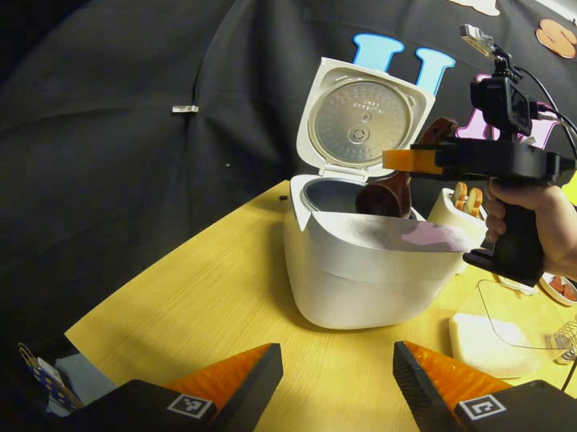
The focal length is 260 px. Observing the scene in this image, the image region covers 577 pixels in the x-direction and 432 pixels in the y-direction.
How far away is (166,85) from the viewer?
0.653 meters

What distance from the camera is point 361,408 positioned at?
8.52 inches

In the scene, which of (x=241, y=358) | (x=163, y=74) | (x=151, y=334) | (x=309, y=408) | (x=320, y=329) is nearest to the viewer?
(x=241, y=358)

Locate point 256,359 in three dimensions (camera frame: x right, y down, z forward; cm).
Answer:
(-2.2, 9.0, 12.3)

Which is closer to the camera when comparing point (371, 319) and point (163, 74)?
point (371, 319)

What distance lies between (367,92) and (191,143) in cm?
65.5

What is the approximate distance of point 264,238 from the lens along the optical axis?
53.5 centimetres

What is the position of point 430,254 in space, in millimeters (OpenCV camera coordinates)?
(154, 47, 245)

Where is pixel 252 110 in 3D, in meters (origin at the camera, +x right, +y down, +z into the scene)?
(-0.136, -0.402, 0.798)

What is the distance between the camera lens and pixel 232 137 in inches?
33.22

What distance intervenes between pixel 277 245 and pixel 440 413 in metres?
0.469

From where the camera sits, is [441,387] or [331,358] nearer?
[441,387]

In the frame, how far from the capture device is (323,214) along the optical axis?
0.269 metres

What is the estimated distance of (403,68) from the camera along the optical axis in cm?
61.2

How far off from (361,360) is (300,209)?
261 millimetres

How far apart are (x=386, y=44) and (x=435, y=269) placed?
0.778 m

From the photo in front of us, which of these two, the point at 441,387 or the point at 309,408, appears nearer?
the point at 441,387

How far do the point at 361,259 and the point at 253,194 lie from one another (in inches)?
28.45

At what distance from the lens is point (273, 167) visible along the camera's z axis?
866 millimetres

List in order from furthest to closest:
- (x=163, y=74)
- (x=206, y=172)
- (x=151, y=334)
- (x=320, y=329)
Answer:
(x=206, y=172) → (x=163, y=74) → (x=320, y=329) → (x=151, y=334)

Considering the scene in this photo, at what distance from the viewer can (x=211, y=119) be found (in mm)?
816

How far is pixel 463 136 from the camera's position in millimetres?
634

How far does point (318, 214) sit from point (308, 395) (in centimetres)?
24.7
